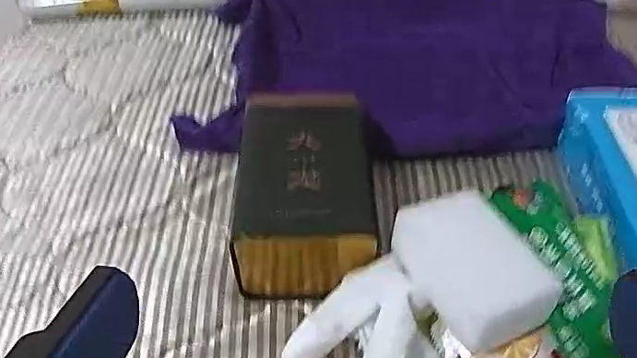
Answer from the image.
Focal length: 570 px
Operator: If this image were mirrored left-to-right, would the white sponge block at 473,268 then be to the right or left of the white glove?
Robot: left
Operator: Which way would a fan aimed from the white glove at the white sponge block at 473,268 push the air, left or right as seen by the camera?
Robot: right
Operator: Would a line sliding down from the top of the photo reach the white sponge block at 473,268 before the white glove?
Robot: yes
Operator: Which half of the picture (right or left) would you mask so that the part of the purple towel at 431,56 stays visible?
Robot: left
